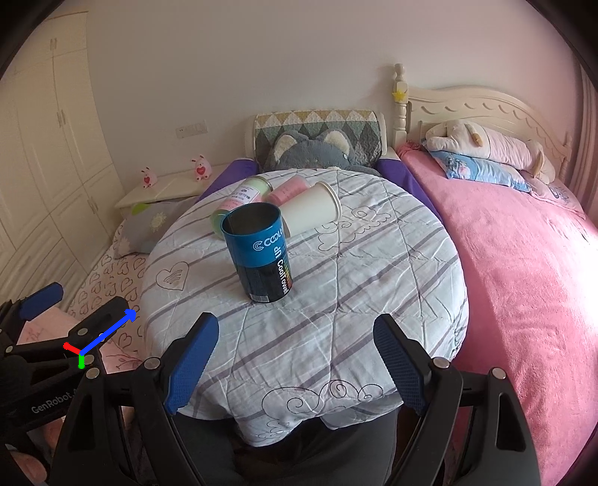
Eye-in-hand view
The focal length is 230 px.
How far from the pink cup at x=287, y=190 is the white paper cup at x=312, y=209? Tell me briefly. ~7.2 cm
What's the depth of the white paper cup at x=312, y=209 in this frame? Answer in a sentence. The camera is 35.7 cm from the white paper cup at x=312, y=209.
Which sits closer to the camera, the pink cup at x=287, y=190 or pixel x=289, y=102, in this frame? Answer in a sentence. The pink cup at x=287, y=190 is closer to the camera.
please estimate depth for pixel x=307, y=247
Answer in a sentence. I'd say 35.9 cm.
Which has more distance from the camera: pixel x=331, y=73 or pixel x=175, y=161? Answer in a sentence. The more distant is pixel x=175, y=161.
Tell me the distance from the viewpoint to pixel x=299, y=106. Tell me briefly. Maybe 113.6 cm.
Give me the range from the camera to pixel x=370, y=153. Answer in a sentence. It's 104.0 cm away.
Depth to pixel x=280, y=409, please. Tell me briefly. 19.8 cm or so.
